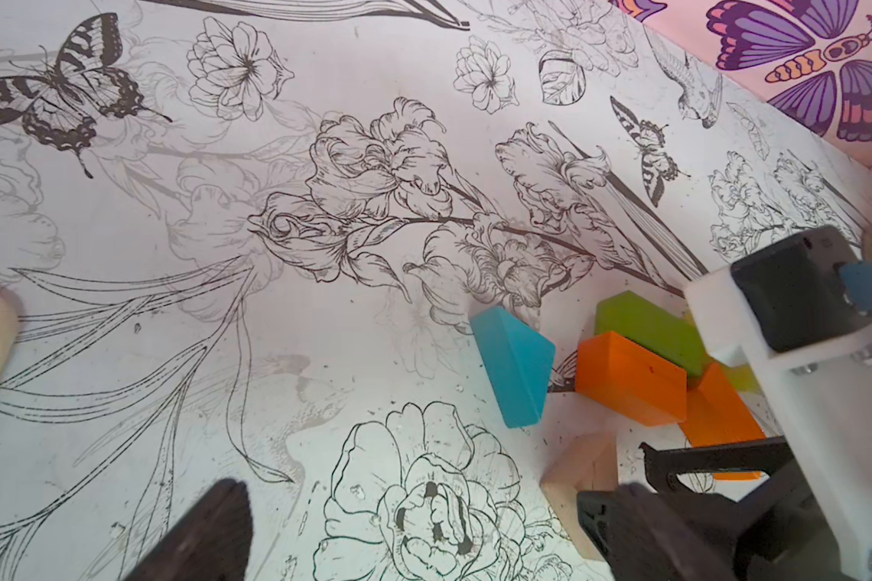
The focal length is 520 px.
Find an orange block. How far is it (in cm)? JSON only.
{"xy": [629, 379], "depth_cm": 29.5}
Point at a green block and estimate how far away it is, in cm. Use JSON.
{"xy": [660, 332], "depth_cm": 32.2}
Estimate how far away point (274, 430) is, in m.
0.23
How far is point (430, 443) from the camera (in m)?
0.26
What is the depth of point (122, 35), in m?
0.27
